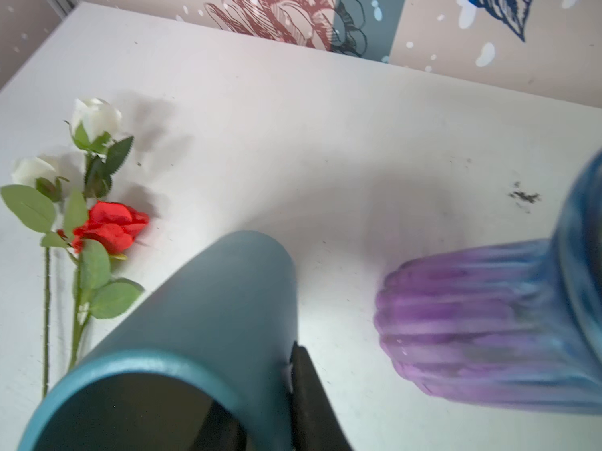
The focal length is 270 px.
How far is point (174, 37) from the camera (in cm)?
46.0
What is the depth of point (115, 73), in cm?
44.3
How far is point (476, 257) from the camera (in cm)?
15.6
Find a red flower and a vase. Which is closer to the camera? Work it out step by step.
Red flower: at (114, 223), depth ≈ 29.3 cm
Vase: at (517, 325), depth ≈ 11.4 cm
Depths: 11.4 < 29.3
Closer to the camera: vase
